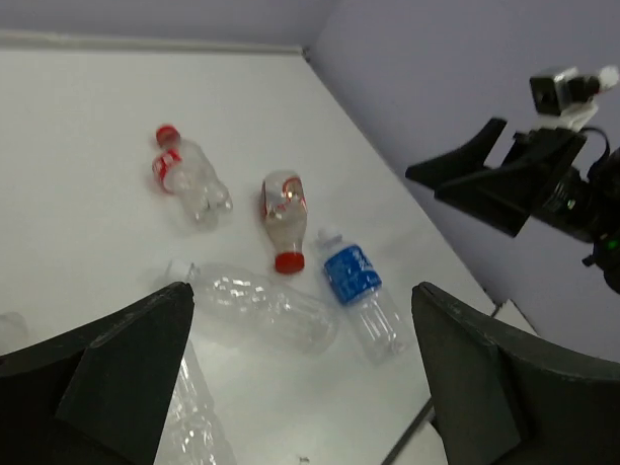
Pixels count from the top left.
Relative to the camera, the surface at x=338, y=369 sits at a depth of 0.52 m.
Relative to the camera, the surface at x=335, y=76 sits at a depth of 0.93 m.
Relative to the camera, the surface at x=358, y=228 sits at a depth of 0.70 m.
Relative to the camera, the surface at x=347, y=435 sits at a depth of 0.48 m.
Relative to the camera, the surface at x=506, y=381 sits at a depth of 0.07 m.
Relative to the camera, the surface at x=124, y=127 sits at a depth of 0.55 m.
